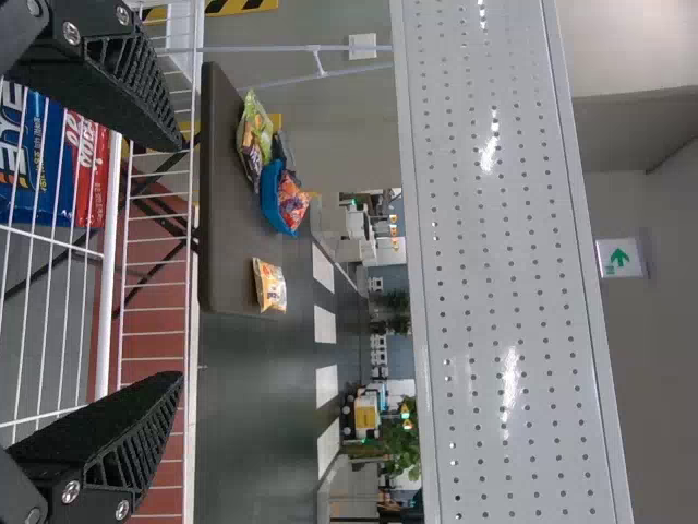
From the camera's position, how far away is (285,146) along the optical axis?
5.934 feet

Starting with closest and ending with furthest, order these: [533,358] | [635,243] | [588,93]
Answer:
[533,358], [588,93], [635,243]

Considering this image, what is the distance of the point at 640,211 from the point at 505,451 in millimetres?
2381

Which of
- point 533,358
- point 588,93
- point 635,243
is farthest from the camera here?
point 635,243

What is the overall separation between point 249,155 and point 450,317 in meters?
1.136

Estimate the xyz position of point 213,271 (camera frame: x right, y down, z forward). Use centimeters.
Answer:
(-39.5, 3.3, 120.7)

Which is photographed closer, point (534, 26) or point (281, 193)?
point (534, 26)

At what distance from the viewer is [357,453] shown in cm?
756.9

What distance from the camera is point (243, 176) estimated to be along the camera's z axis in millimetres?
1489

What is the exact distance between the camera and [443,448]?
41.2 centimetres

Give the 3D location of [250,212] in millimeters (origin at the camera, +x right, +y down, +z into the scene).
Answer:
(-369, -168, 1533)

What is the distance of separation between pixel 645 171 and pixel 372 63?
1.603 meters

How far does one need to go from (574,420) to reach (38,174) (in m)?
0.590

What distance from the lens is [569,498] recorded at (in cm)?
39.2

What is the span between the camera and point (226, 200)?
4.356ft

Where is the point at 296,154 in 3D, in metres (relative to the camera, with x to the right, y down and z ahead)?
(-0.276, -0.502, 2.054)

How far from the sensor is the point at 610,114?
173.3cm

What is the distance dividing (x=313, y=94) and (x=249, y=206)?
636 mm

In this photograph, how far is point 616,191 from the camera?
7.633ft

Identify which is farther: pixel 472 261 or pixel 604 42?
pixel 604 42

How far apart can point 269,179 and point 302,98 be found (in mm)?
453

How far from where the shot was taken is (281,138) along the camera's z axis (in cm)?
178.4

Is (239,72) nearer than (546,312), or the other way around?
(546,312)
